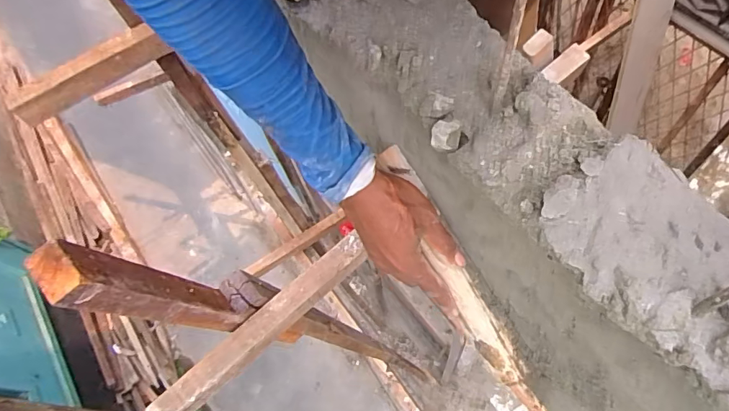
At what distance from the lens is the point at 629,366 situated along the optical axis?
1.076 feet

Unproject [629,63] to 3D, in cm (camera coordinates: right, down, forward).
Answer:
(145.0, -77.2, 244.9)

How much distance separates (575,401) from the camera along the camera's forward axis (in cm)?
43.1

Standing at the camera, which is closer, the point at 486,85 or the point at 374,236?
the point at 486,85

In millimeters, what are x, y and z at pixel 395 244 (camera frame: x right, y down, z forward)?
(29, 35, 413)

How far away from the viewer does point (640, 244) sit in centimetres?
29.5

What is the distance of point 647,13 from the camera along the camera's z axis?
232.2 cm

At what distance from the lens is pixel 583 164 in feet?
1.073

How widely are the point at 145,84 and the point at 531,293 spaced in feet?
8.068

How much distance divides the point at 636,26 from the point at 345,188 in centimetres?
257.5

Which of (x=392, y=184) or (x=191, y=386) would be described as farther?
(x=191, y=386)

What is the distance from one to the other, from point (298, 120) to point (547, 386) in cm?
36.4

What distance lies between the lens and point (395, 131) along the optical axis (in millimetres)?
456

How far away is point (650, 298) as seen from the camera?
0.280 meters

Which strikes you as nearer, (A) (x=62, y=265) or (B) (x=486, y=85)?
(B) (x=486, y=85)

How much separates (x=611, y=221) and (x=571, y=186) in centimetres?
3.7

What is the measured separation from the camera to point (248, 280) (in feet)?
2.273

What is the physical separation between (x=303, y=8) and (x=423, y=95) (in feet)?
0.539

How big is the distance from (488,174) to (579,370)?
0.678ft

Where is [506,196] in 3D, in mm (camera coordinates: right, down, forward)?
(108, -7, 343)

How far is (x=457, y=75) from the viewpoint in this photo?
1.262ft

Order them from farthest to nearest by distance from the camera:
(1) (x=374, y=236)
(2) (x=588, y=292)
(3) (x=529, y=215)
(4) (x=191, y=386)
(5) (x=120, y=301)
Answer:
(4) (x=191, y=386) → (5) (x=120, y=301) → (1) (x=374, y=236) → (3) (x=529, y=215) → (2) (x=588, y=292)

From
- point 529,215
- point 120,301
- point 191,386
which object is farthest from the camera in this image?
point 191,386
